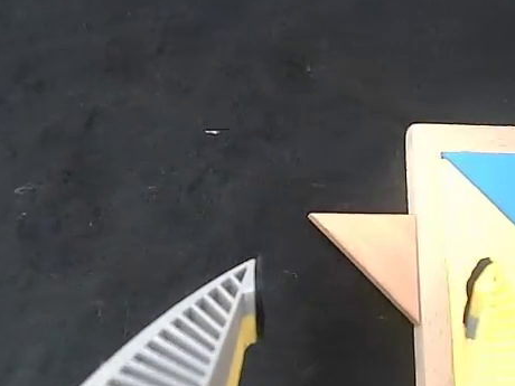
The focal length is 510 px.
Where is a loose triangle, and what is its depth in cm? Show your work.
Pixel: (381, 252)
Opposite edges: (361, 271), (413, 219)
Size in pixels = √((413 - 361)² + (271 - 219)²) = 74 px
True size ≈ 2.5 cm
Depth = focal length × true size / size in pixels = 510 × 2.5 / 74 = 17.2 cm
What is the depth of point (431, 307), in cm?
16.4
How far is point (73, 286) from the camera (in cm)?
15.9
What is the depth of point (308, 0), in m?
0.18
